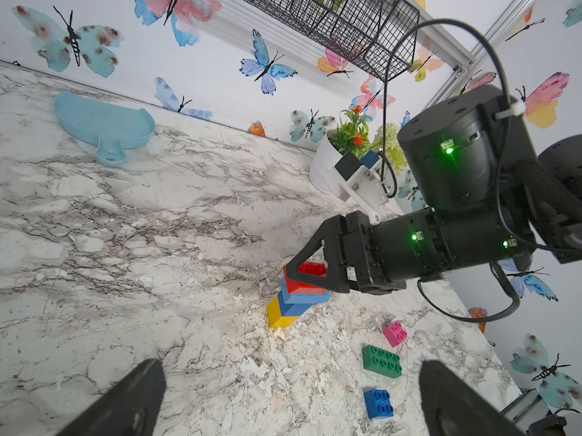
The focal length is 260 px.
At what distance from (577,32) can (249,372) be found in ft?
3.117

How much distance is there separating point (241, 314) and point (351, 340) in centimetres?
19.5

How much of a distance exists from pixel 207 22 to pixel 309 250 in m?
0.531

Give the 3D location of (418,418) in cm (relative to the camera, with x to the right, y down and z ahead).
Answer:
(20.0, 29.7, 41.6)

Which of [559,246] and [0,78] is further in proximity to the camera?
[0,78]

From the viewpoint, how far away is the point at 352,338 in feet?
1.478

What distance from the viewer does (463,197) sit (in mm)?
173

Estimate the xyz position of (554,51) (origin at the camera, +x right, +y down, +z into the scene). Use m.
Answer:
(0.626, -0.372, 0.640)

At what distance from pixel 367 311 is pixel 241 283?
0.253 metres

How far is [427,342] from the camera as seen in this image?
21.05 inches

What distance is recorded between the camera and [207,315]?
0.357m

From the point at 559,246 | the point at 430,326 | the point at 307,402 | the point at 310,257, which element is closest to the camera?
the point at 559,246

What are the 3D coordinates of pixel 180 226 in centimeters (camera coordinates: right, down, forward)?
(-17.7, 1.3, 42.2)

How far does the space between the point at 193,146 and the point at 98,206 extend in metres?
0.234

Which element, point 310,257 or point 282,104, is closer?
point 310,257

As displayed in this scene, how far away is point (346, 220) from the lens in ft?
0.802

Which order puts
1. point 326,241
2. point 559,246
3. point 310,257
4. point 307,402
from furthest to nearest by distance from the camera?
point 307,402 > point 310,257 > point 326,241 > point 559,246

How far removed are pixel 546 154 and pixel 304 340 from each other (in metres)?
0.346

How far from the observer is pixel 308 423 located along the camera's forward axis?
335mm

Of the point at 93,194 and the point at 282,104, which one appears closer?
the point at 93,194

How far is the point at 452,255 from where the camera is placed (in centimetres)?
19.0

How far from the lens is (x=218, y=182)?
528mm

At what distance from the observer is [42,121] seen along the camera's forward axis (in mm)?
420
